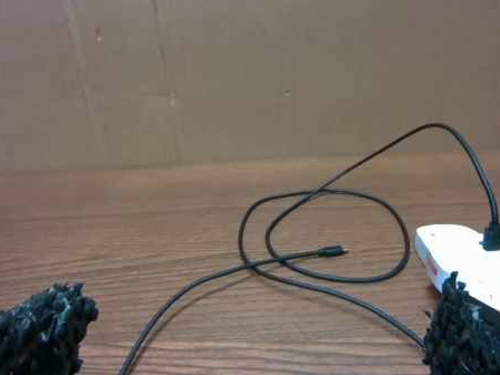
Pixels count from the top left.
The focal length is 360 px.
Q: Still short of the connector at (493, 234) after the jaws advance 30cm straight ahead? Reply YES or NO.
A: NO.
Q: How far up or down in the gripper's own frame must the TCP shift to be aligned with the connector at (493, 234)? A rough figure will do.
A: Down: 9cm.
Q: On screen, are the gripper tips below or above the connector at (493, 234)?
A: Below.
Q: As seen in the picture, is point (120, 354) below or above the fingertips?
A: Below.
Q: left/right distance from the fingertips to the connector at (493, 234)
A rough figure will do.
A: Right: 18cm.
